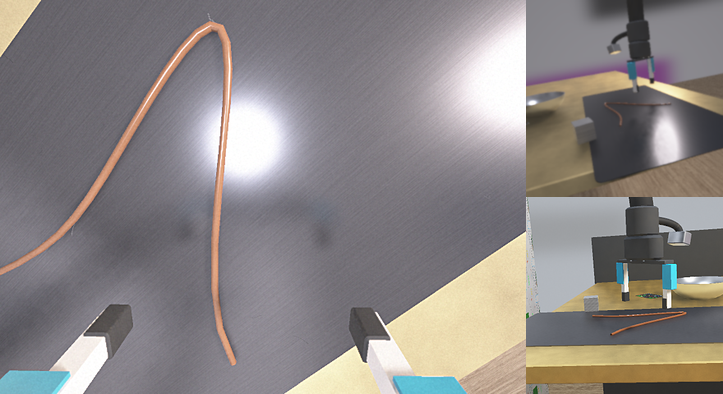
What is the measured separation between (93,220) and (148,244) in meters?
0.036

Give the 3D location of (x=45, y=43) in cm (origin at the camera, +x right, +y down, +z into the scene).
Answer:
(-11.1, -7.9, 13.5)

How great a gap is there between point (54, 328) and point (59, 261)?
0.053 meters

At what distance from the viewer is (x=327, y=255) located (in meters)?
0.161

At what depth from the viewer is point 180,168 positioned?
0.491 feet

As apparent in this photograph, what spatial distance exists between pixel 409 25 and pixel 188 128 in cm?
12.2

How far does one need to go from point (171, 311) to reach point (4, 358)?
132mm

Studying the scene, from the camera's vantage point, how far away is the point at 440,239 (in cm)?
15.6

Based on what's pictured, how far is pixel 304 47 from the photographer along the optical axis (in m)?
0.132

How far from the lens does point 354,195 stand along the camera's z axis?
0.495ft

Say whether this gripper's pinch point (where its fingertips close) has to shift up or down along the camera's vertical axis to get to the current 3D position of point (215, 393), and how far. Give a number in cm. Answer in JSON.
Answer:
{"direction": "down", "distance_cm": 8.8}

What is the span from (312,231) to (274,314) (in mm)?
63

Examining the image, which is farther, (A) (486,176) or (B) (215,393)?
(B) (215,393)

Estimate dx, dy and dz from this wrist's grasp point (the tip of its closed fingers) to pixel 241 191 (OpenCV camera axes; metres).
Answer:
(-0.002, -0.058, 0.031)

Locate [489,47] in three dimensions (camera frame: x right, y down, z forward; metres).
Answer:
(0.112, -0.074, 0.130)

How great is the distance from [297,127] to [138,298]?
0.148 meters

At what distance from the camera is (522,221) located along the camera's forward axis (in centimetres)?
15.2

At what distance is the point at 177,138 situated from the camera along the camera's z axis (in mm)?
146

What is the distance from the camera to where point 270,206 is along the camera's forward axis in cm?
15.4

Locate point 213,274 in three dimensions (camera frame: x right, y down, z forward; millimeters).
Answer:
(-31, 47, 162)

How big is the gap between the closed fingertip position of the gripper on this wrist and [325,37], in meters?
0.141

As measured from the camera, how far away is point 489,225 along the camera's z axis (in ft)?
0.503
